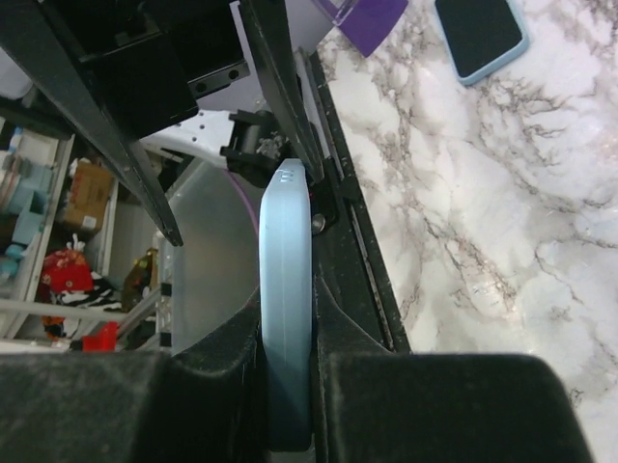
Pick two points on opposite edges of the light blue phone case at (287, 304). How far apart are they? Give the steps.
True span ≈ 1.2 cm
Opposite edges: (261, 305), (312, 304)
Span in the image = sqrt((312 - 261)^2 + (305 - 304)^2) = 51 px
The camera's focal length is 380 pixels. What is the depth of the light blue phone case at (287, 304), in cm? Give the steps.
Depth = focal length * true span / span in the image = 380 * 1.2 / 51 = 8.9 cm
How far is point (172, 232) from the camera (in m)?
0.166
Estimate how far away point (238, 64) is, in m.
0.210
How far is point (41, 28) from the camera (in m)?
0.136
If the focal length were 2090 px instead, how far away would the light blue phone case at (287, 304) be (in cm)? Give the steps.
Depth = focal length * true span / span in the image = 2090 * 1.2 / 51 = 49.2 cm
